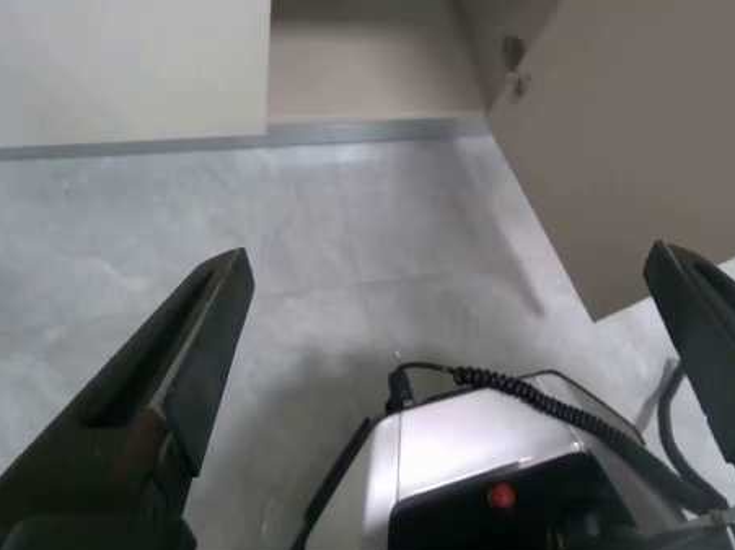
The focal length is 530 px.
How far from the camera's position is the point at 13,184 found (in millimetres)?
809

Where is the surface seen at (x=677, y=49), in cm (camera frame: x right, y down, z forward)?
(33.2, -24.3, 54.6)

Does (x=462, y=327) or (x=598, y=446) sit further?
(x=462, y=327)

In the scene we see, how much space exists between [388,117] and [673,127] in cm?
41.3

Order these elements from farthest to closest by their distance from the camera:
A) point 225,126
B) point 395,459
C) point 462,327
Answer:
point 462,327 > point 225,126 > point 395,459

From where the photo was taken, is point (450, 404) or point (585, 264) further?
point (585, 264)

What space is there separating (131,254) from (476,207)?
0.575m

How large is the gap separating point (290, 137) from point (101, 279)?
1.185 ft

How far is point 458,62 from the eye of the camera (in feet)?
2.956

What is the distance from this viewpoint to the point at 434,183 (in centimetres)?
96.3

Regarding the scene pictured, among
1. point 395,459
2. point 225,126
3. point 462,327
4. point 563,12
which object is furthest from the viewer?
point 462,327

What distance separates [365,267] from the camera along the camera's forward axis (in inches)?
34.68

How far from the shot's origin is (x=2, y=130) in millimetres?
680

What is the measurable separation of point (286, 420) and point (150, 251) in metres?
0.325

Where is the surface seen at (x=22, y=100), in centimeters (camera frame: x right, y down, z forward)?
(-39.3, -20.0, 64.0)

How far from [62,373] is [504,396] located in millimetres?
583

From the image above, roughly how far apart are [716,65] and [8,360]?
915 mm

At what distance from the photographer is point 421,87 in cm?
86.6

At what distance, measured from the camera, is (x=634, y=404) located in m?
0.891

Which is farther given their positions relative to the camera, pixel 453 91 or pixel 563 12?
pixel 453 91

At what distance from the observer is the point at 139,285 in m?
0.803

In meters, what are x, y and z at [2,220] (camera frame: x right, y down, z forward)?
(-0.515, -0.077, 0.792)

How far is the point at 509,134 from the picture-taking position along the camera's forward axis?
33.25 inches
